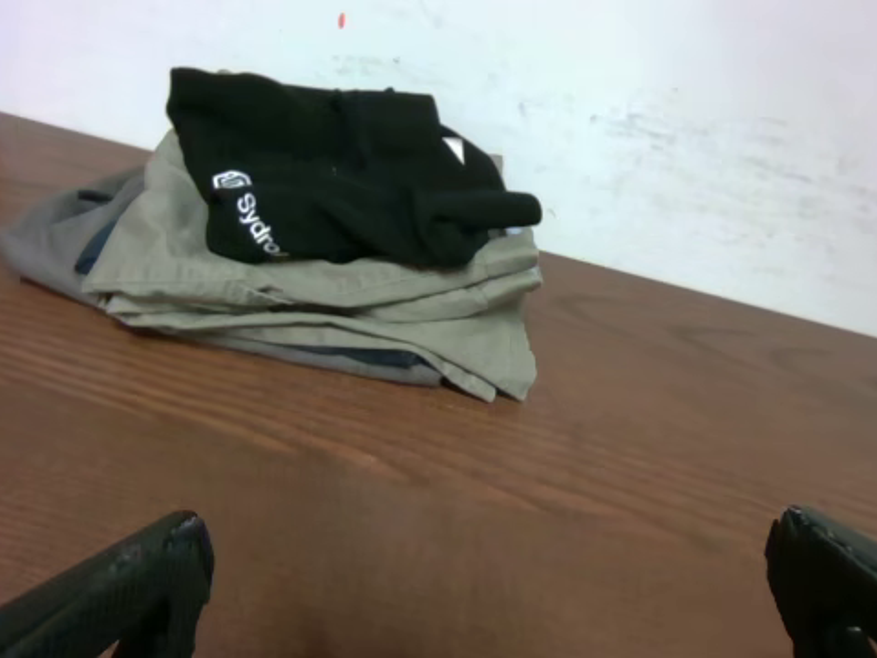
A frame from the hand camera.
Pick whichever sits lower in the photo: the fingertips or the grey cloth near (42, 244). In the photo, the fingertips appear lower than the grey cloth near (42, 244).
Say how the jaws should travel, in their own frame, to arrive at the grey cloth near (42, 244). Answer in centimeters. Move 28.4 cm to the left, 4.2 cm down and 28.6 cm forward.
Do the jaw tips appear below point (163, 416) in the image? Yep.
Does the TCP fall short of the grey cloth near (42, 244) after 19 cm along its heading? yep
